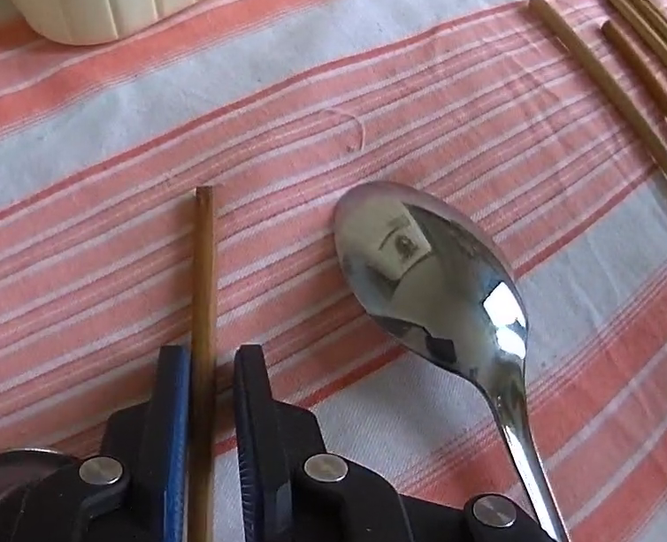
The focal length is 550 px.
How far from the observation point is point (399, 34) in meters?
0.172

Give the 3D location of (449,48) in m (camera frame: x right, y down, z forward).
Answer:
(0.043, -0.074, 0.173)

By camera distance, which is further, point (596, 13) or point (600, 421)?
point (596, 13)

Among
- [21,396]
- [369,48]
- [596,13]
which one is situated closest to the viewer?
[21,396]

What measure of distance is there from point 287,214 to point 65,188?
0.199ft

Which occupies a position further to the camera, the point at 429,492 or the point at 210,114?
the point at 210,114

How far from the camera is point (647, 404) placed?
13.9cm

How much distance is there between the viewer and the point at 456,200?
151 millimetres

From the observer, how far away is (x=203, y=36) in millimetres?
160

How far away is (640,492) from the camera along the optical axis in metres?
0.129

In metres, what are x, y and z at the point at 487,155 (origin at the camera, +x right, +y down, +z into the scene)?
(0.048, -0.033, 0.159)

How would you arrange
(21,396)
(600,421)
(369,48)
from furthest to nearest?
(369,48)
(600,421)
(21,396)

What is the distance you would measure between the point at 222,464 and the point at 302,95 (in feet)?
0.344

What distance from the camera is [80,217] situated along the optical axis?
131mm

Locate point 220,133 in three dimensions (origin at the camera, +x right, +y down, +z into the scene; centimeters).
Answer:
(-3.1, -3.9, 14.7)

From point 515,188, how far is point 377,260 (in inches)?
2.03

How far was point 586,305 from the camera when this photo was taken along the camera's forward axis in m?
0.146

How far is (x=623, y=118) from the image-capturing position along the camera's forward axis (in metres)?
0.177

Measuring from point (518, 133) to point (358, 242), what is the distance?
0.226 ft

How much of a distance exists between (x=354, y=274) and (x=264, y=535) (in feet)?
0.245

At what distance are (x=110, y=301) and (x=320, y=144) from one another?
0.071m

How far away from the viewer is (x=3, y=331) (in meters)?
0.117

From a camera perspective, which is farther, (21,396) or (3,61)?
(3,61)
